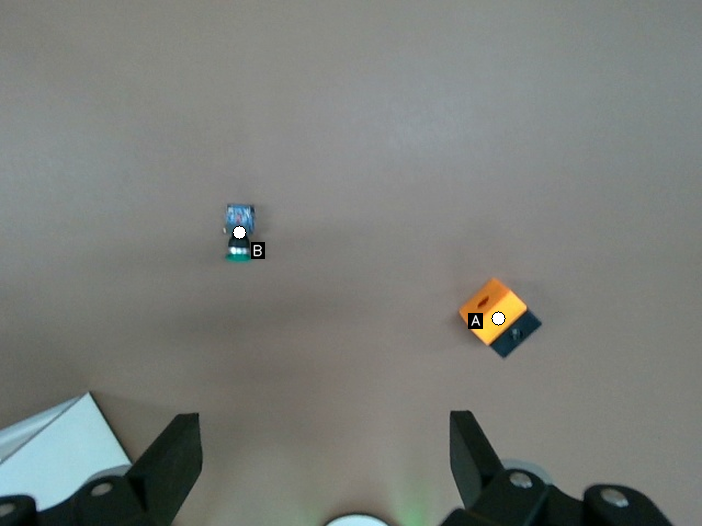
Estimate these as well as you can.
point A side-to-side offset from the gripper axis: Right 20.3 cm.
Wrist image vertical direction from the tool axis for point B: Up.
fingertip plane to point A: 38.2 cm.
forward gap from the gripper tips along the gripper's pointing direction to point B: 42.2 cm.
